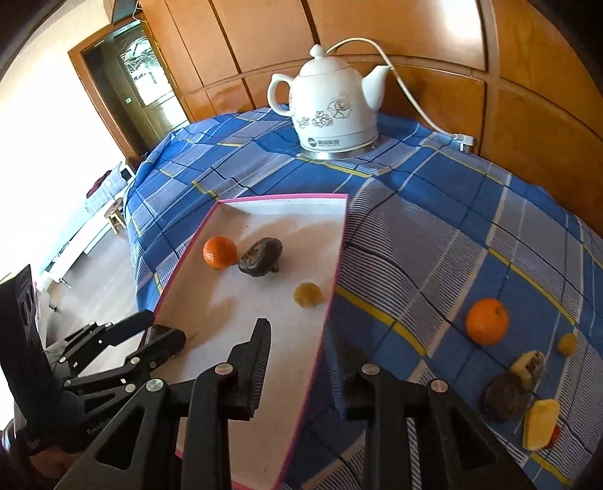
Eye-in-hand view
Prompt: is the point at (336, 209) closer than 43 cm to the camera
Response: yes

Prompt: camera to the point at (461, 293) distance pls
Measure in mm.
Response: Somewhere near 183 mm.

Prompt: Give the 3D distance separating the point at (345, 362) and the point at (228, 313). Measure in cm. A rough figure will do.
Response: Just about 17 cm.

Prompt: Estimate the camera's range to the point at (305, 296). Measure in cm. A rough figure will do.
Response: It's roughly 20 cm from the lens.

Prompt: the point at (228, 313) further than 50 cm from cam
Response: no

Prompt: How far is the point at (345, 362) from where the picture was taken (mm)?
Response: The depth is 83 mm.

